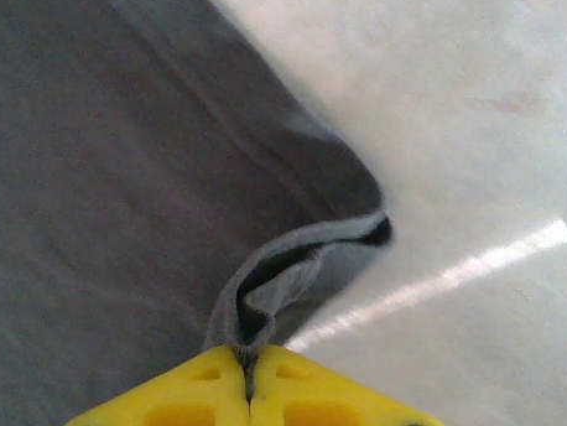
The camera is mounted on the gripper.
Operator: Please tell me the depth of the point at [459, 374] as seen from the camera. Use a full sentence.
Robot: The point at [459, 374] lies at roughly 15.6 centimetres from the camera.
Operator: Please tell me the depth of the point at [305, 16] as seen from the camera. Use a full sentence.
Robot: The point at [305, 16] lies at roughly 12.2 centimetres from the camera.
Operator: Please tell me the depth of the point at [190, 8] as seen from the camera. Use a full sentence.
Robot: The point at [190, 8] lies at roughly 12.9 centimetres from the camera.
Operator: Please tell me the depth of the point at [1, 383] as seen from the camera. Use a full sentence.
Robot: The point at [1, 383] lies at roughly 22.7 centimetres from the camera.
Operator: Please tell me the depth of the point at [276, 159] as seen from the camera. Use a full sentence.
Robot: The point at [276, 159] lies at roughly 14.1 centimetres from the camera.
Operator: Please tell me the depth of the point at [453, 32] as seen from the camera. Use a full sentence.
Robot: The point at [453, 32] lies at roughly 11.6 centimetres from the camera.
